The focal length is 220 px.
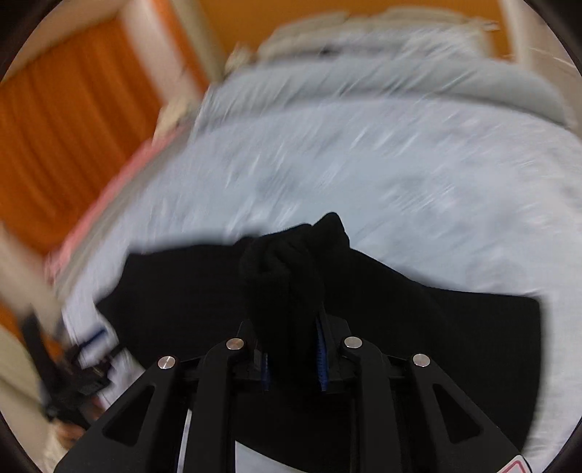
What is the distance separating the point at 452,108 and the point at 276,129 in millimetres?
544

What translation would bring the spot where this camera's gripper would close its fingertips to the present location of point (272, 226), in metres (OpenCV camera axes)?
(-0.030, -0.064, 0.212)

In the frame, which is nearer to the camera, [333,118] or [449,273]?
[449,273]

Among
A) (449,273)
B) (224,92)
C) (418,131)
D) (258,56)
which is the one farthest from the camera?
(258,56)

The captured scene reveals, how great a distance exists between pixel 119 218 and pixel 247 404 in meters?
0.841

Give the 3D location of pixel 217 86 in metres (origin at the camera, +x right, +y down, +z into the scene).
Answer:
(-0.408, -0.866, 0.965)

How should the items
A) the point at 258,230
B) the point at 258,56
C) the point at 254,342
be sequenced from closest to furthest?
the point at 254,342, the point at 258,230, the point at 258,56

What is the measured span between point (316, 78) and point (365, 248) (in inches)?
31.13

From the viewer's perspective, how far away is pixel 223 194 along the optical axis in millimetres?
461

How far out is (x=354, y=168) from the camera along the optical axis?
0.371 metres

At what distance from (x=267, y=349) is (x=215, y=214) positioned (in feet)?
1.251

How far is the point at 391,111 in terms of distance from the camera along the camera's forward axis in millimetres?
492

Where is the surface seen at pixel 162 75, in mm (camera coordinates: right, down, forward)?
(-1303, -1698, 1498)

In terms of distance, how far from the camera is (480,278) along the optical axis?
0.182 meters

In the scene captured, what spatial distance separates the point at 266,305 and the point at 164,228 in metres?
0.487

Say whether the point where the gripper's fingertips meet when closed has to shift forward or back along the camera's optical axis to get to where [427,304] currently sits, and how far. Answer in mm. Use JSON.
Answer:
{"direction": "forward", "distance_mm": 36}

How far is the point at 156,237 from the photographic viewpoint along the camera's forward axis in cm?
45.2

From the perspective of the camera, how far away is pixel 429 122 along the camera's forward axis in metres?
0.408

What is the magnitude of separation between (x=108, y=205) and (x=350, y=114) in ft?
5.088

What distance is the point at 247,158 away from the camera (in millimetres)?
543

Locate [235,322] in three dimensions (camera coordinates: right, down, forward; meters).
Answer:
(-0.057, 0.078, 0.213)

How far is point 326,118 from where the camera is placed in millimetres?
569

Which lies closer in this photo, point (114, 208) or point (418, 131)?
point (418, 131)

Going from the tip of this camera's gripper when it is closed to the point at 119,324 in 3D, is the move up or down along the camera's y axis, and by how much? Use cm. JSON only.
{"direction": "down", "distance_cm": 9.0}

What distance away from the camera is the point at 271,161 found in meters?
0.486

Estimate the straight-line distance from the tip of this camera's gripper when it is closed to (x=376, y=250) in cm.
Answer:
16.2
